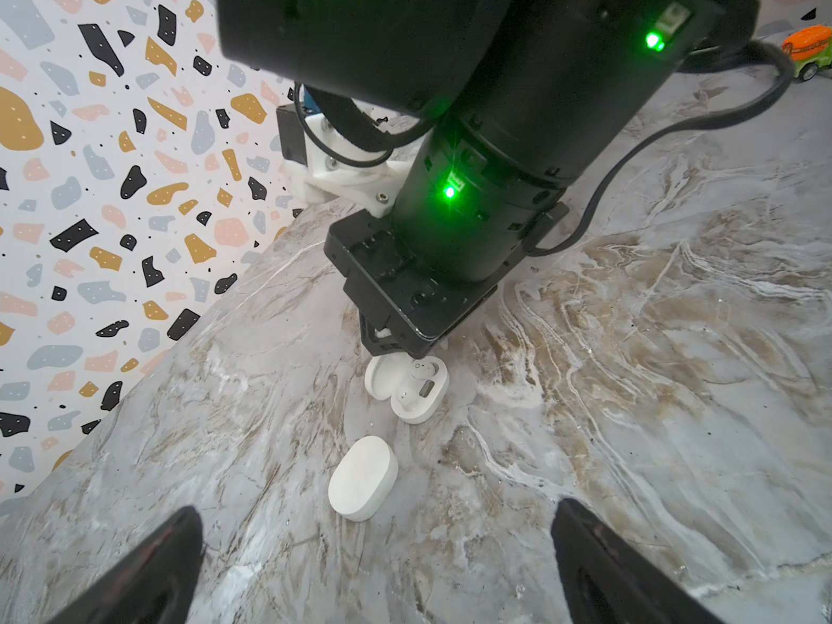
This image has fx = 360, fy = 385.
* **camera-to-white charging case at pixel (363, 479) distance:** 26.7 cm
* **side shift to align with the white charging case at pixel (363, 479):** Left 0.7 cm
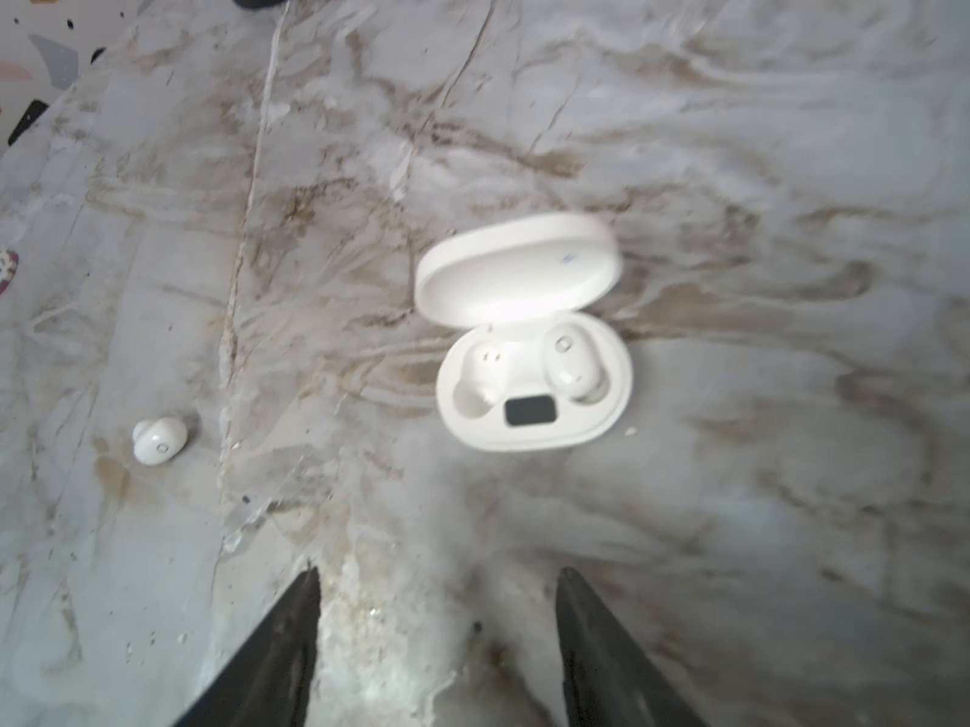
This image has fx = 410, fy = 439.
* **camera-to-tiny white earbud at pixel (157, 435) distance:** 17.5 cm
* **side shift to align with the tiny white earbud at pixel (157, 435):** Left 11.7 cm
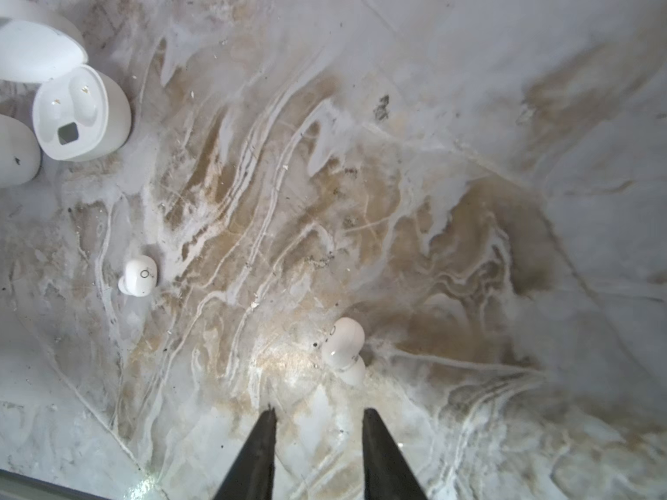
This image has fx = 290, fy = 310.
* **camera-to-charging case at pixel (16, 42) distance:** 13.8 cm
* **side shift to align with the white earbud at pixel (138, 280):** Left 9.5 cm
